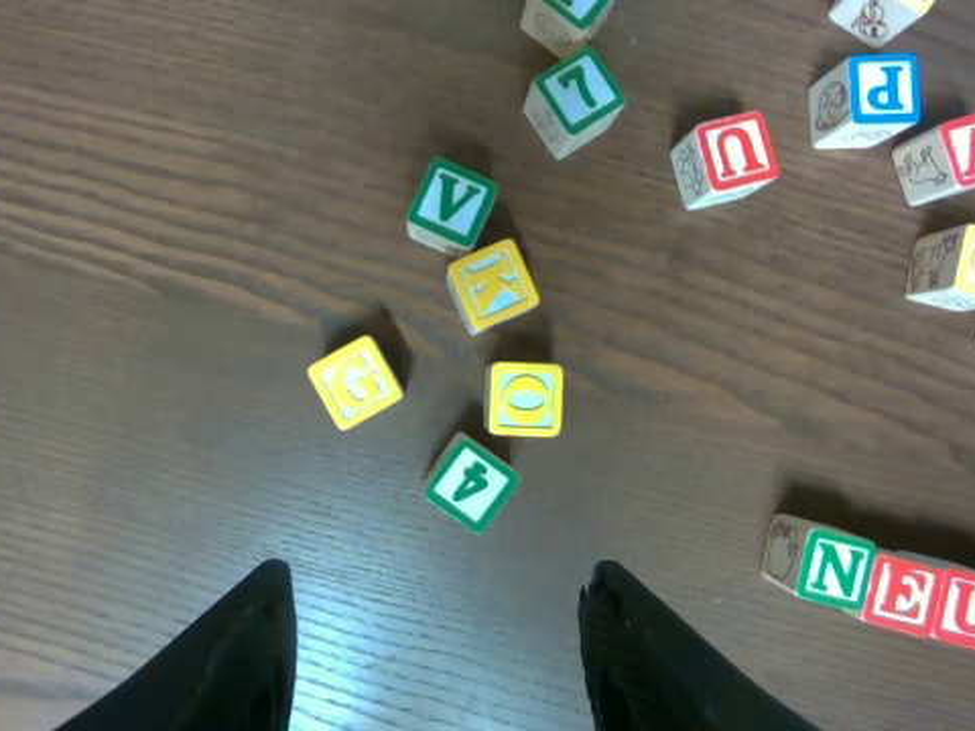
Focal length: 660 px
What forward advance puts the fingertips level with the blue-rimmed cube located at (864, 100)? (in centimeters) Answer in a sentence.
The remaining forward travel before the fingers are even with the blue-rimmed cube located at (864, 100) is 23 cm.
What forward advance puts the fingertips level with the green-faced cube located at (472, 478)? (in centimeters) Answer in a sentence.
The remaining forward travel before the fingers are even with the green-faced cube located at (472, 478) is 15 cm.
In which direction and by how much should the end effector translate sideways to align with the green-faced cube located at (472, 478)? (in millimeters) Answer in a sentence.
To line the gripper up with the green-faced cube located at (472, 478), it needs to move 17 mm to the right.
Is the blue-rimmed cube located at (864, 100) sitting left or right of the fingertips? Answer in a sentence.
Compared with the jaws, the blue-rimmed cube located at (864, 100) is off to the right.
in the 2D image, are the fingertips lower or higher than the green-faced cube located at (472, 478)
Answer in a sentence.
The fingertips are lower in the 2D image.
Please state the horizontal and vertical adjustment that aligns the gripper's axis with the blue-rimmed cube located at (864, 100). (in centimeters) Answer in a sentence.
Aligning the claw with the blue-rimmed cube located at (864, 100) in the gripper frame takes 18 cm to the right and 5 cm up.
